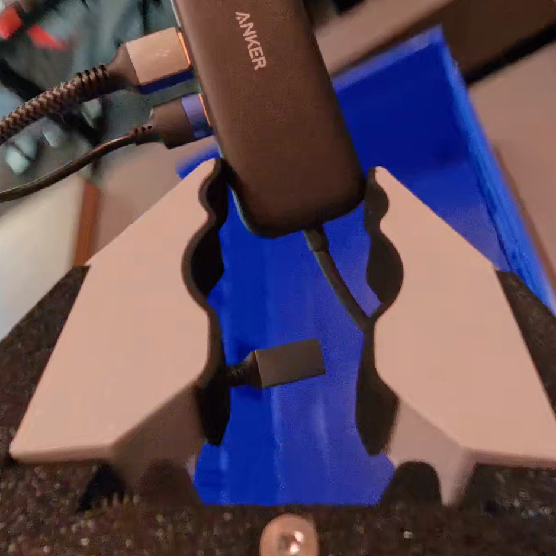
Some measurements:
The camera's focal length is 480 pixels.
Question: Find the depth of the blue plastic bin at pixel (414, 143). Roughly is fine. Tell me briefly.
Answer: About 34 cm from the camera.

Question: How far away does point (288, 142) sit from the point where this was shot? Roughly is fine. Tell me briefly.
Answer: Depth: 13 cm.

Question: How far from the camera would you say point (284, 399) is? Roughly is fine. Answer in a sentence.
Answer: It's 36 cm away.

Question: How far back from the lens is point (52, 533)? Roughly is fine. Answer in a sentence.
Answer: It's about 6 cm away.

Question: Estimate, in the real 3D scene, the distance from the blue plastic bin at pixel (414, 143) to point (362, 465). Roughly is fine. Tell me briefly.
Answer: 22 cm or so.

